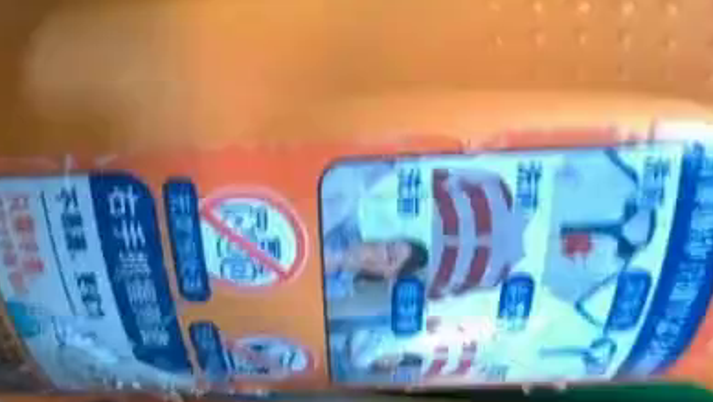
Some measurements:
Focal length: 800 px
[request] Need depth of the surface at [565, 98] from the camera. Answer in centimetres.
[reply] ~11cm.
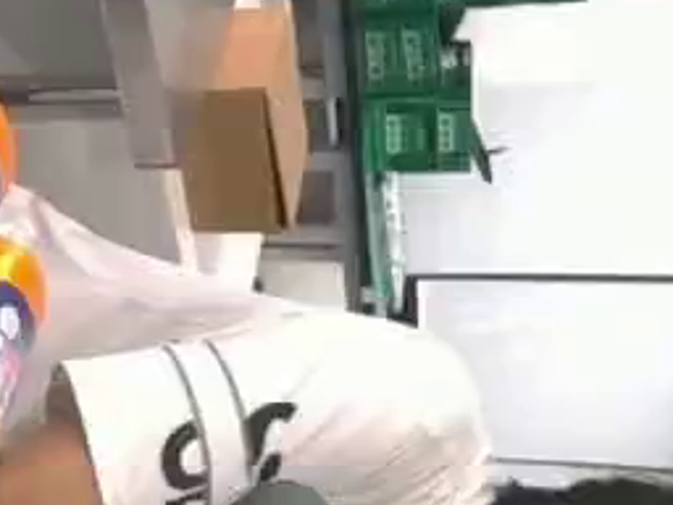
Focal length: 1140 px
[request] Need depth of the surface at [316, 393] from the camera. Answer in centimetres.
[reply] ~80cm.
